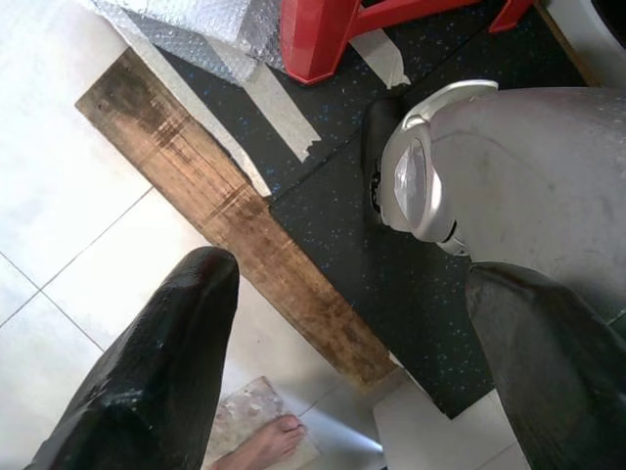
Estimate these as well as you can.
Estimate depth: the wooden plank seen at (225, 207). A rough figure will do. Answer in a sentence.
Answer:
In camera coordinates, the wooden plank seen at (225, 207) has a depth of 0.66 metres.
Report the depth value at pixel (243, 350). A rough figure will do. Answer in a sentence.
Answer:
Measured from the camera, pixel (243, 350) is 0.80 metres away.
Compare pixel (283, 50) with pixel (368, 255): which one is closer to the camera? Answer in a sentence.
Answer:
In the comparison between pixel (283, 50) and pixel (368, 255), the closer to the camera is pixel (283, 50).
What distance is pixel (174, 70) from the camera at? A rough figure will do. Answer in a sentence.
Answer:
Measured from the camera, pixel (174, 70) is 0.56 metres away.
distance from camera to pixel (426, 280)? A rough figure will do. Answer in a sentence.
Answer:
The z-distance from the camera to pixel (426, 280) is 0.64 metres.
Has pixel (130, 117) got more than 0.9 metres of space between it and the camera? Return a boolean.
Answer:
False
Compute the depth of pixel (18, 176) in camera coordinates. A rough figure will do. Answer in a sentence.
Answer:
The range from the camera to pixel (18, 176) is 0.69 metres.
